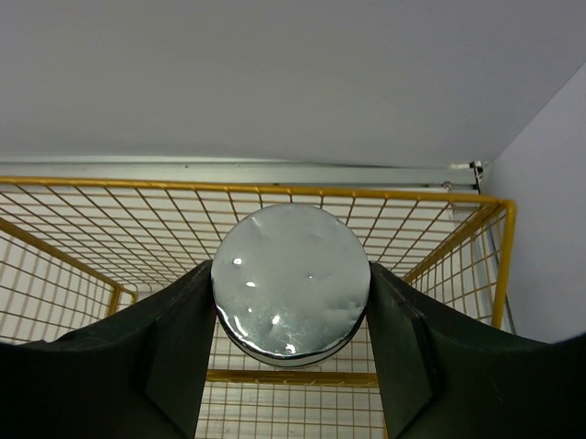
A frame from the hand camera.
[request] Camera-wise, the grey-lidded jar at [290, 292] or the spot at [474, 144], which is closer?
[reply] The grey-lidded jar at [290, 292] sits closer.
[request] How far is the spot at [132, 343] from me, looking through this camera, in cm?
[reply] Looks like 7.1 cm.
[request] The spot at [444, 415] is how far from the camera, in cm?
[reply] Somewhere near 6.9 cm.
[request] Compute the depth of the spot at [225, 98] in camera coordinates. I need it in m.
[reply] It's about 0.341 m away.
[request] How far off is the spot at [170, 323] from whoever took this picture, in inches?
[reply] Looks like 3.6 in.
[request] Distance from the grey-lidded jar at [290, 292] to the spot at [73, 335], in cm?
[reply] About 6.7 cm.
